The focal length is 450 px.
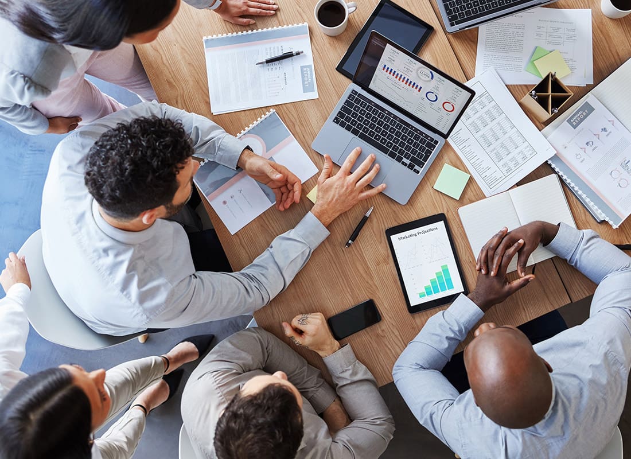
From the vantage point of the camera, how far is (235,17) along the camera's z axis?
1.46 meters

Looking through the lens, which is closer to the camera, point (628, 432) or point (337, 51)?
point (337, 51)

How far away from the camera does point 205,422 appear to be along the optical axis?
128 cm

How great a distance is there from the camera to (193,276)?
1.31 metres

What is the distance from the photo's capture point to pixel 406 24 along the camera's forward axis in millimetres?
1442

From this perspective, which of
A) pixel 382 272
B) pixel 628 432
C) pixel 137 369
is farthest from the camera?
pixel 628 432

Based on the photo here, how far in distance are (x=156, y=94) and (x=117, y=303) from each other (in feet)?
2.23

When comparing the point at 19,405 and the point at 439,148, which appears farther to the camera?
the point at 439,148

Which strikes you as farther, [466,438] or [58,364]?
[58,364]

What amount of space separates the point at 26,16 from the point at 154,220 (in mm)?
570

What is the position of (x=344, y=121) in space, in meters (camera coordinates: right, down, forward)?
(0.09, -0.34, 1.41)

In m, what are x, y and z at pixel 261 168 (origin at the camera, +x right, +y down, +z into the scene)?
(-0.16, -0.18, 1.36)

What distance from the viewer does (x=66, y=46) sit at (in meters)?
1.21

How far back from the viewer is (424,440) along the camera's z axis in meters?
2.06

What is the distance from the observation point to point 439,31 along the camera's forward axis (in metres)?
1.44

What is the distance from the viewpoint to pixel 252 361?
1382mm

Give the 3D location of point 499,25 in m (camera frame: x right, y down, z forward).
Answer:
(0.59, -0.66, 1.45)

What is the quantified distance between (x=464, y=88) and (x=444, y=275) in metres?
0.55

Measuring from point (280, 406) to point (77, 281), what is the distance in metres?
0.66

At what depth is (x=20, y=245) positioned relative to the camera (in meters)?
2.22

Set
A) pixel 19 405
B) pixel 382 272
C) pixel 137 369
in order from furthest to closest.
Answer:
pixel 137 369, pixel 382 272, pixel 19 405

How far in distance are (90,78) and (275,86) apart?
1.44m

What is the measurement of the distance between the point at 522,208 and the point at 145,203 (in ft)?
3.58
